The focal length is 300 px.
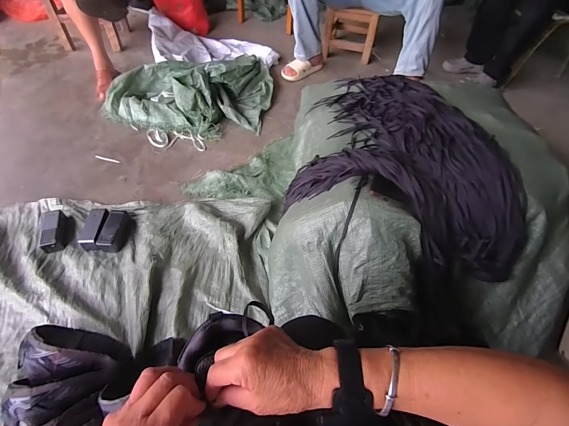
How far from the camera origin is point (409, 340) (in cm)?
68.5

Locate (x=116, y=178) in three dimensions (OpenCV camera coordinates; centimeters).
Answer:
(-65.2, -13.6, 116.4)

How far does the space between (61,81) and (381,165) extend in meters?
1.78

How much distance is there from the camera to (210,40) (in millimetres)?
1819

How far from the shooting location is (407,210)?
26.53 inches

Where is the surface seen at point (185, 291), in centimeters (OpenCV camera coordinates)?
(-28.4, 22.5, 86.1)

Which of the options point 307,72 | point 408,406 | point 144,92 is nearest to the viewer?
point 408,406

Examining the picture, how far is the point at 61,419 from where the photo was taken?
0.58 m

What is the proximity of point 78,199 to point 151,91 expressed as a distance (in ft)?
2.33

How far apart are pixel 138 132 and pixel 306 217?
98.6cm

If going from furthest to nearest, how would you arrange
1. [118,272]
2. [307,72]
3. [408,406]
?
1. [307,72]
2. [118,272]
3. [408,406]

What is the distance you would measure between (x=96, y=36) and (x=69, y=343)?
1358mm

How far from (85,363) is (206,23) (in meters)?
2.01

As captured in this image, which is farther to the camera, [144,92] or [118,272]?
[144,92]

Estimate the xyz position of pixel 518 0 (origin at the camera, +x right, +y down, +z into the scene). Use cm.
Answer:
(117.6, -107.0, 150.9)

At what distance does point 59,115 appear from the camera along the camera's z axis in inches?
55.31

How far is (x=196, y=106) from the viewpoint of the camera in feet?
4.24

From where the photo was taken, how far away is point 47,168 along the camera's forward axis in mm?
1179

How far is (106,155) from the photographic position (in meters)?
1.24

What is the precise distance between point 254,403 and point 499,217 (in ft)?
2.21

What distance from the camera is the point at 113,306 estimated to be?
0.85 metres

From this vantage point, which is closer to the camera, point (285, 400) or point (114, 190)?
point (285, 400)

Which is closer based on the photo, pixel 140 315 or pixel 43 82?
pixel 140 315
